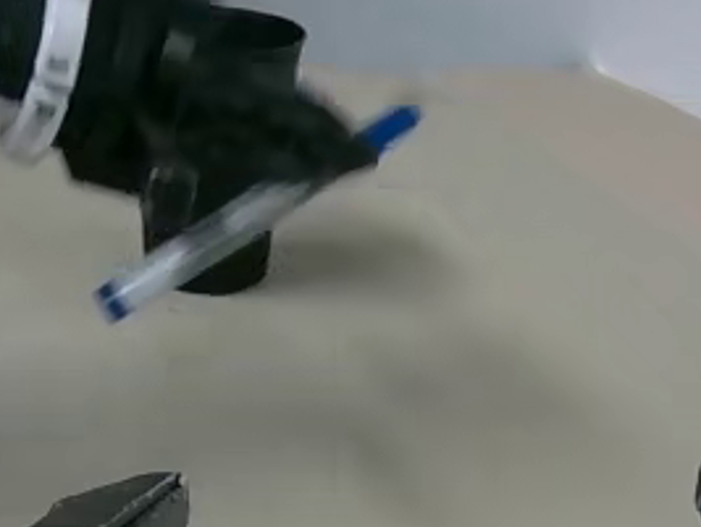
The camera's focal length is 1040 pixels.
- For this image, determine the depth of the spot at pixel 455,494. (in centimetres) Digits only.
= 33.8
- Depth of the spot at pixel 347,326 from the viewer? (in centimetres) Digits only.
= 44.5
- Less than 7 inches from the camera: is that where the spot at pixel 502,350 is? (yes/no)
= No.
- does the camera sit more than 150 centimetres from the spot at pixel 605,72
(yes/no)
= No.
